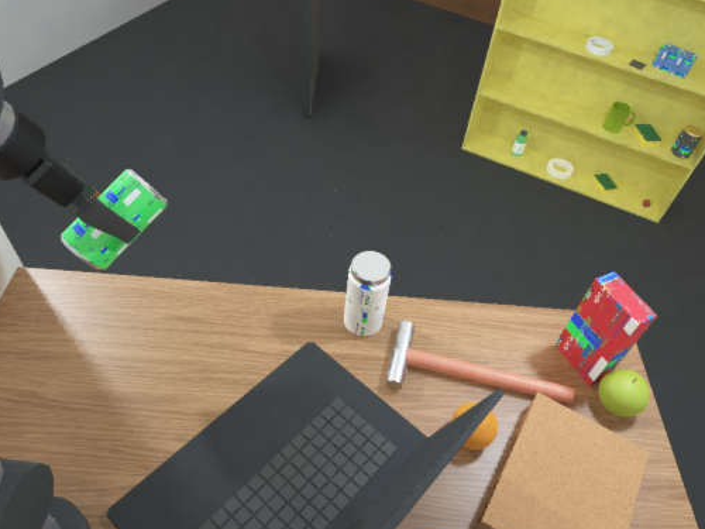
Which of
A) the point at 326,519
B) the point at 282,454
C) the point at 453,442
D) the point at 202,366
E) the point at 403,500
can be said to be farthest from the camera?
the point at 202,366

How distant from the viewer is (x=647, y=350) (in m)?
1.902

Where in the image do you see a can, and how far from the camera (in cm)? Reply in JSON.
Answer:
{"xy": [129, 205], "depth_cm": 71.9}

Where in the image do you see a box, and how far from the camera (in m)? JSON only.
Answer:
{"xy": [566, 498], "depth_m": 0.710}

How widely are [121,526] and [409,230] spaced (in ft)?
5.423

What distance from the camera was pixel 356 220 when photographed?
221.1 centimetres

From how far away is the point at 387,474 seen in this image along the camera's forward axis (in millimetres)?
746

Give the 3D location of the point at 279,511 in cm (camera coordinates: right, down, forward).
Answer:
(-9.0, 30.7, 70.7)

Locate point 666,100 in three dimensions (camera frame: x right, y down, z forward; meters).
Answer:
(1.230, -0.642, 2.173)

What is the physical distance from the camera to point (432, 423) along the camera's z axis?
81.1 centimetres

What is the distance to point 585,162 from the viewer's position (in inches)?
98.68

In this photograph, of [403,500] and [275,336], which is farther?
[275,336]

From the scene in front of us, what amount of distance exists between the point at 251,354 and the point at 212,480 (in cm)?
19.7

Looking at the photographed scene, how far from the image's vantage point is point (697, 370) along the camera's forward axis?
1863 millimetres

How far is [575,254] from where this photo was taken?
2181 millimetres

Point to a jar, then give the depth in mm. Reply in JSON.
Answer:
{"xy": [367, 292], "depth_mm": 812}

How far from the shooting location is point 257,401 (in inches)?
31.61

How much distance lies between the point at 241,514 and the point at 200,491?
60 millimetres

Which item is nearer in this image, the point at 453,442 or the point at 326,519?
the point at 453,442

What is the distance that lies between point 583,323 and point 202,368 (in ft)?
1.878

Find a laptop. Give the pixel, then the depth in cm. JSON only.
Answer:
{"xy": [286, 491], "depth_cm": 72.2}
